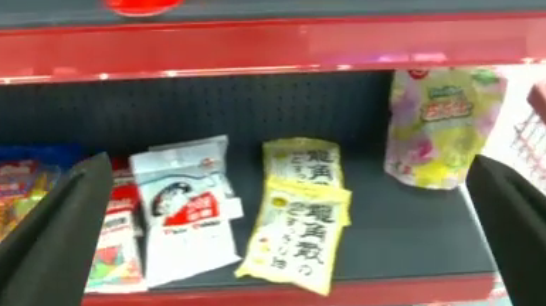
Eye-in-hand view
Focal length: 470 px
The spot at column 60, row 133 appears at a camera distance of 0.81 meters.
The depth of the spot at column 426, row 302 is 0.70 meters.
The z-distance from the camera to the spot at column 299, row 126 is 0.85 meters.
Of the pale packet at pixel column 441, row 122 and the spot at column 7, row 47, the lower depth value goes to the spot at column 7, row 47.
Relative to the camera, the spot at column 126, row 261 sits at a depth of 0.66 meters.
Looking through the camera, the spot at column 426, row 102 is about 0.74 meters away.
